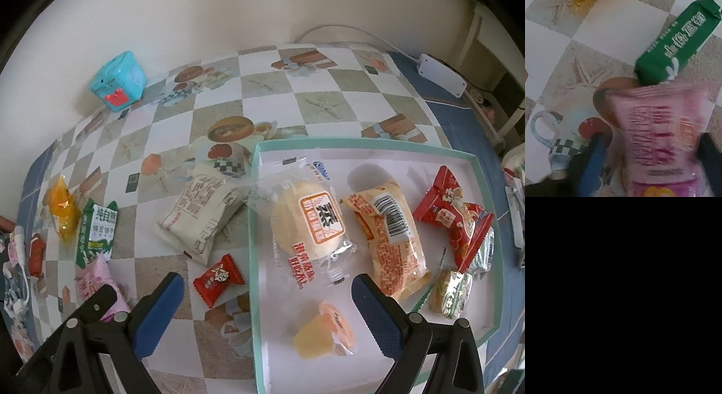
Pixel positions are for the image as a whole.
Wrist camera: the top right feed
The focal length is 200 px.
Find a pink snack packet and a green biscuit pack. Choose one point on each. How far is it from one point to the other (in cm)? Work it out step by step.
Pink snack packet: at (662, 148), depth ≈ 10.7 cm
Green biscuit pack: at (679, 40), depth ≈ 12.3 cm
Offset in the image plane ≈ 6.5 cm
Depth offset = 12.3 - 10.7 = 1.6 cm
Distance = √(offset in the image plane² + depth offset²) = √(6.5² + 1.6²) = 6.7 cm
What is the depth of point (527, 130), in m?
0.136
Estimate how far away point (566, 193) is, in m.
0.066
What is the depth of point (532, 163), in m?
0.130
